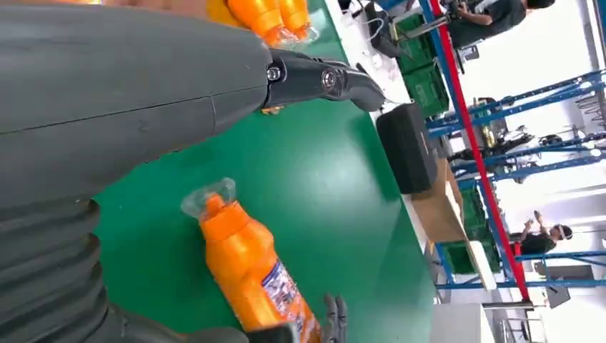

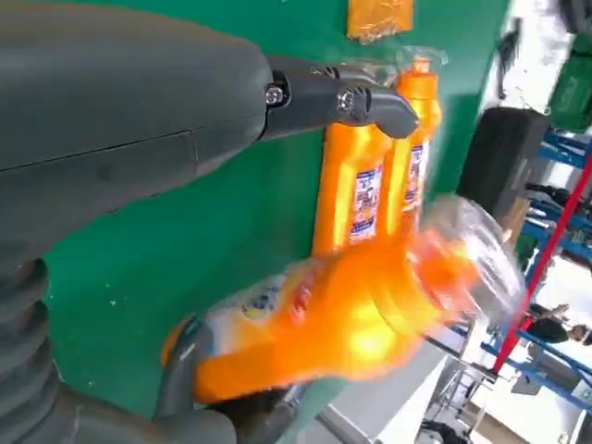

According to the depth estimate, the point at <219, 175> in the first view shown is 40 cm from the camera.
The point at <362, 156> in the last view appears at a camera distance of 45 cm.
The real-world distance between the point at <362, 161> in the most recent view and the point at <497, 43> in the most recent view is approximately 44 cm.
